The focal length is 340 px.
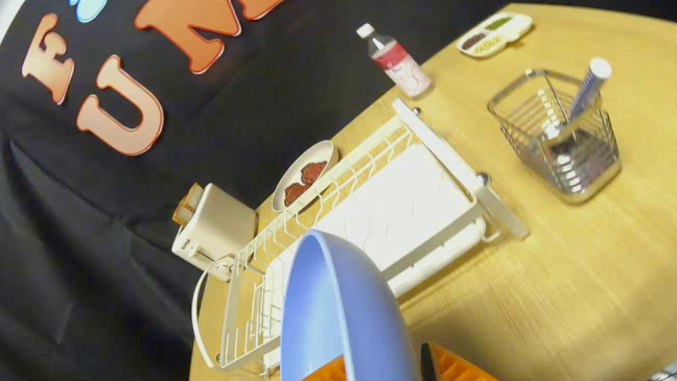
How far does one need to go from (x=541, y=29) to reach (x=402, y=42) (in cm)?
33.0

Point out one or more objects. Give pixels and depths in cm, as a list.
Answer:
- blue plate (351, 340): 9.6 cm

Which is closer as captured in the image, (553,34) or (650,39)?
(650,39)

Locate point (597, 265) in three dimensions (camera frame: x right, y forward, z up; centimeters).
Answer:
(18.4, 18.9, -6.1)

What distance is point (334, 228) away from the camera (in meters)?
0.50

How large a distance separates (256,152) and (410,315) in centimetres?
73.2

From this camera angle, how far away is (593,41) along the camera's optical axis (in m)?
0.37

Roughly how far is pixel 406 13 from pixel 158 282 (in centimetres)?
111.4

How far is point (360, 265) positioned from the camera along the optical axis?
13.4cm

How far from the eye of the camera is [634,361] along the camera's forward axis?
0.12 m

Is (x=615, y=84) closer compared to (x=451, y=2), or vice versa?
(x=615, y=84)

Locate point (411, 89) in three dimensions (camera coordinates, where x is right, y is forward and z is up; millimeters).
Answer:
(122, 569, 206)

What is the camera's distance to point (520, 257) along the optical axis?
246 mm

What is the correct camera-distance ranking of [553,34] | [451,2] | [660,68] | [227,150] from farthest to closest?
[227,150] → [451,2] → [553,34] → [660,68]

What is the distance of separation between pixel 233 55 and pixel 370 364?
0.83 m

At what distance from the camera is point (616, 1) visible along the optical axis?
0.56m

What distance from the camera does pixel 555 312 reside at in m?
0.19

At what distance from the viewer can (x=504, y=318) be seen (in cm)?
21.5
